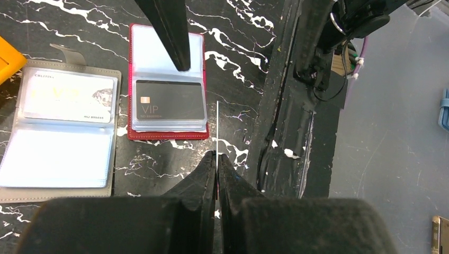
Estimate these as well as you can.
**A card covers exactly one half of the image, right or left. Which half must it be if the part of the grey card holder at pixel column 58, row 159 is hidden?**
left

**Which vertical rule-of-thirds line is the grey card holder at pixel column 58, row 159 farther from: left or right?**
right

